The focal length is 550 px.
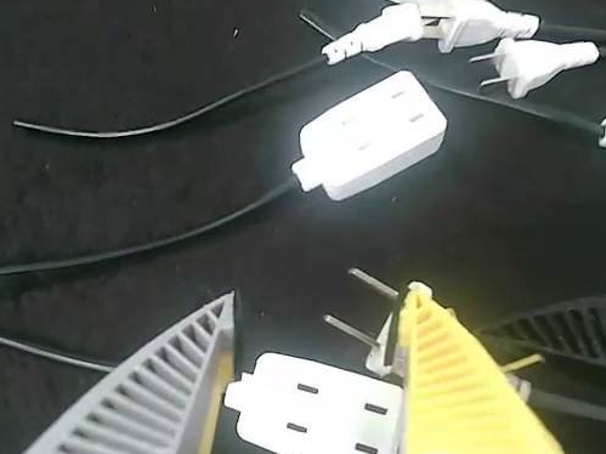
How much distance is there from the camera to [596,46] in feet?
0.77

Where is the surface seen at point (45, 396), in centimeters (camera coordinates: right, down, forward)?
(-8.7, 5.7, 18.6)

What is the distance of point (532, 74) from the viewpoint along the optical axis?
22.2cm

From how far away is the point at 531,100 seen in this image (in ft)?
0.75

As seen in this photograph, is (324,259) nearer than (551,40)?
Yes

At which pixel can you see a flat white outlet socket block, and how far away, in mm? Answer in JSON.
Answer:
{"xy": [312, 413], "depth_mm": 168}

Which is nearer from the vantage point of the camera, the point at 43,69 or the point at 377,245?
the point at 377,245

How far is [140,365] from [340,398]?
0.09m

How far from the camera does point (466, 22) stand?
223 mm

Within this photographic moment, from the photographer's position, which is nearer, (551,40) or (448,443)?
(448,443)

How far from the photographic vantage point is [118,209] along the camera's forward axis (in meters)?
0.21

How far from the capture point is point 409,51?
235mm

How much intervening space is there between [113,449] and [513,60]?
0.21 meters

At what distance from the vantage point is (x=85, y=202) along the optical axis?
0.690 feet

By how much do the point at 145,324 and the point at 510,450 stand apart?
14.4 cm

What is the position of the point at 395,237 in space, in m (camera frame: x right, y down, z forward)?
(0.035, 0.004, 0.208)

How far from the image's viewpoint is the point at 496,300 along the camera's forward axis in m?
0.20

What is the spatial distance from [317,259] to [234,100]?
75mm
